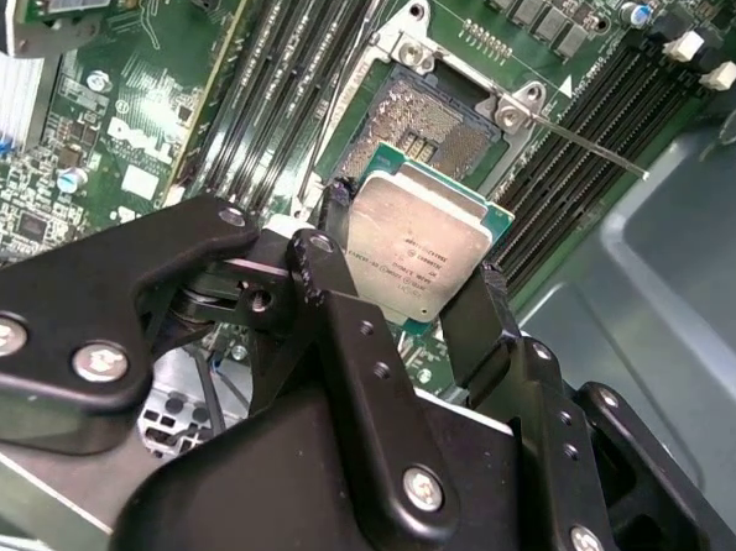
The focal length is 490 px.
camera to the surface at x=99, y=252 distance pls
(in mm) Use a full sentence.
The distance between the lens and the surface at x=99, y=252 is 78 millimetres.
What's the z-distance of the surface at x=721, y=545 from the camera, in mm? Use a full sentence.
Seen from the camera, the surface at x=721, y=545 lies at a depth of 83 millimetres.
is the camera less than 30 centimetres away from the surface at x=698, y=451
yep
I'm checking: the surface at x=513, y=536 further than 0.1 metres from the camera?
nope
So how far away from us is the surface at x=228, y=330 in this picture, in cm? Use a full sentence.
From the lens, the surface at x=228, y=330 is about 25.4 centimetres away.
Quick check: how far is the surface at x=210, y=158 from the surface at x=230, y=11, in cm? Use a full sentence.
In the real scene, the surface at x=210, y=158 and the surface at x=230, y=11 are separated by 5.6 centimetres, point to point.
